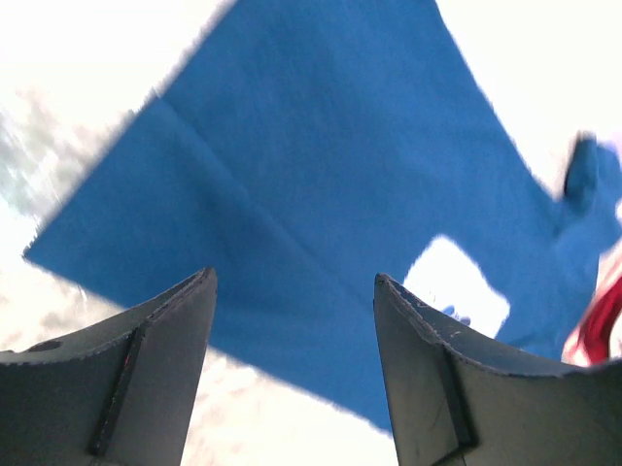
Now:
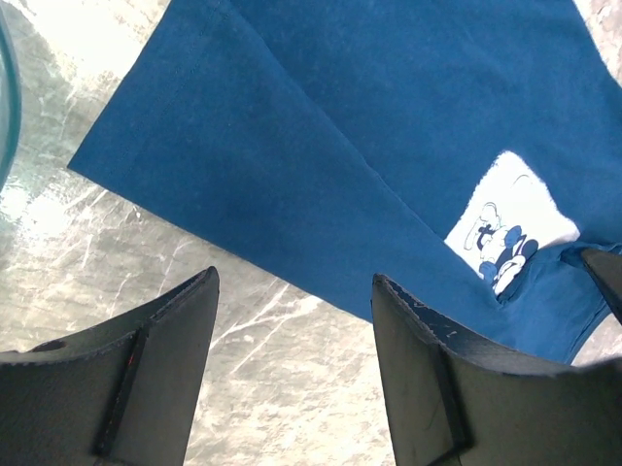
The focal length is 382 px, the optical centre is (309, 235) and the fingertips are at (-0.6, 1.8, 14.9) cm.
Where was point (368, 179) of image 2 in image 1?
[306, 268]
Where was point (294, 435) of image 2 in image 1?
out of view
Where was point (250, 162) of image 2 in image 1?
[194, 252]
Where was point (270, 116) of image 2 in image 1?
[216, 214]
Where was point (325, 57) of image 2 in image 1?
[270, 162]
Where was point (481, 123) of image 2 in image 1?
[416, 212]
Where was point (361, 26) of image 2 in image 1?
[305, 136]
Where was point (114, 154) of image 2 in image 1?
[66, 246]
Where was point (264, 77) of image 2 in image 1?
[211, 181]
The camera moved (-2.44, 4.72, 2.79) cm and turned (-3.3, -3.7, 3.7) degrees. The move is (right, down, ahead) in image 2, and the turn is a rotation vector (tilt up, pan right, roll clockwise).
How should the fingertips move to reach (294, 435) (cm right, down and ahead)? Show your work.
In image 1: out of view, so can't triangulate
Depth ≈ 33.5 cm
Right of the camera ≈ -1.3 cm
Down from the camera ≈ 17.7 cm
From the fingertips = (right, down, depth) − fingertips = (-1.3, 17.7, 33.5) − (-0.6, 1.8, 14.9) = (-0.7, 15.9, 18.6) cm
Would closing now pinch that exact spot? no
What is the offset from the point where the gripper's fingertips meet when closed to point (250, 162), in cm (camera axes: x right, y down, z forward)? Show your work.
In image 1: (194, 252)
Lens distortion: small
Corrected for the turn = (194, 252) rotated by (3.3, 3.7, -3.7) degrees = (221, 236)
Shift in y = 236 − 162 = 74 px
Pixels from centre = 236 − 235 = 1 px
Depth = (focal length × move down − pixels from centre × move ahead) / shift = (382 × 4.72 − 1 × 2.79) / 74 = (1803.04 − 2.79) / 74 = 1800.25 / 74 = 24.3 cm
Right of the camera = (x − centre x) × depth / focal length = (250 − 309) × 24.3 / 382 = -3.8 cm
Down from the camera = (y − centre y) × depth / focal length = (162 − 235) × 24.3 / 382 = -4.6 cm
From the fingertips = (right, down, depth) − fingertips = (-3.8, -4.6, 24.3) − (-0.6, 1.8, 14.9) = (-3.2, -6.4, 9.4) cm
Would closing now pinch that exact spot? no
